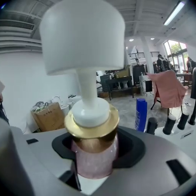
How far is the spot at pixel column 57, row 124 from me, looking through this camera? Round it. Approx. 1.1 meters
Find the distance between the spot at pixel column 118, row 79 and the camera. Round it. Approx. 2.2 meters
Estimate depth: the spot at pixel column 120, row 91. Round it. Approx. 2.5 meters
